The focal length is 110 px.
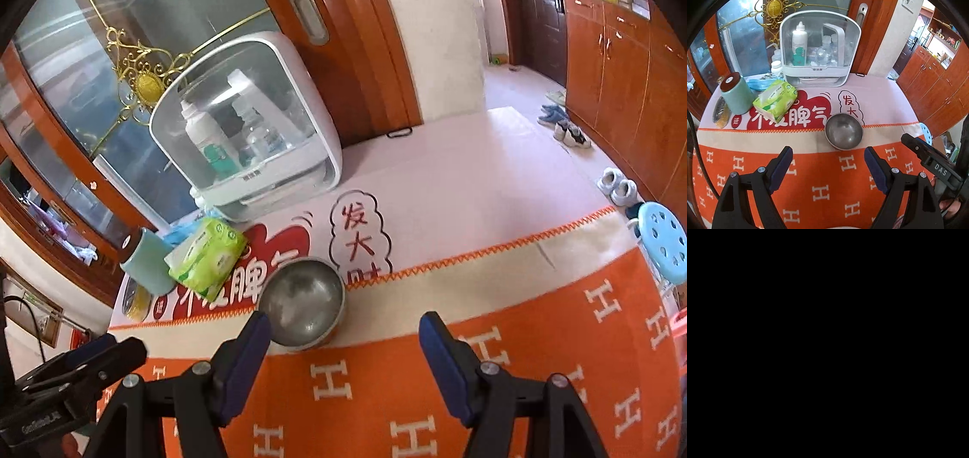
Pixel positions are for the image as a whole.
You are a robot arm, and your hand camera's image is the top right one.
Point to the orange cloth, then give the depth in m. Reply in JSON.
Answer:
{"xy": [821, 176], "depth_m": 0.270}

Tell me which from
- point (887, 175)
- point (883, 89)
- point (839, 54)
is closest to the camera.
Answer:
point (887, 175)

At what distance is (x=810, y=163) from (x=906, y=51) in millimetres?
3016

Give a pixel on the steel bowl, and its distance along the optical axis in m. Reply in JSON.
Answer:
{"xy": [844, 131], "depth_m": 0.314}

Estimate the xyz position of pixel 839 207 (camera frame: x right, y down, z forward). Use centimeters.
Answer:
(3.6, 24.4, 22.8)

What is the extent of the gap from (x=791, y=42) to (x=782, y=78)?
0.483 ft

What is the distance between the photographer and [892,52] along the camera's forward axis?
1.399ft

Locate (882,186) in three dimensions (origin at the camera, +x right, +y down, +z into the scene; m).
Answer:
(0.044, 0.052, 0.066)

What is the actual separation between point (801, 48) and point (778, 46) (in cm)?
15.9

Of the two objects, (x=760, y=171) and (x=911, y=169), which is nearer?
(x=760, y=171)

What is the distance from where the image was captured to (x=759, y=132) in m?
0.302

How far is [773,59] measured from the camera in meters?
0.358

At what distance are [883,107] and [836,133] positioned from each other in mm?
278

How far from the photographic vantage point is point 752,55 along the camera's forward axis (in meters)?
0.358

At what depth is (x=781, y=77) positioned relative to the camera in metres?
0.371

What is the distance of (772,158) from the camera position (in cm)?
27.2

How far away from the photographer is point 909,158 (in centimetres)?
32.7

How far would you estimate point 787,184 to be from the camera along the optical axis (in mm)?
242

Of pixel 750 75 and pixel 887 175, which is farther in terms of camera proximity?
pixel 750 75
